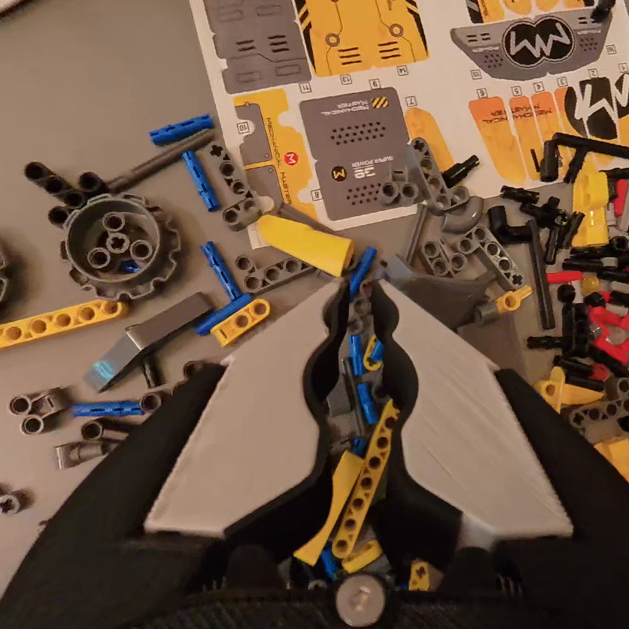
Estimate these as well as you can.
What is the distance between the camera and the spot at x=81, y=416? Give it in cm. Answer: 16.3 cm
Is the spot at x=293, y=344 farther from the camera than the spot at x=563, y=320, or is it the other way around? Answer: the spot at x=563, y=320
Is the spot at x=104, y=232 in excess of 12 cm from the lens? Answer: yes
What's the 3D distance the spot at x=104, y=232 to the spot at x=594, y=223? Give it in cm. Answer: 19.4 cm
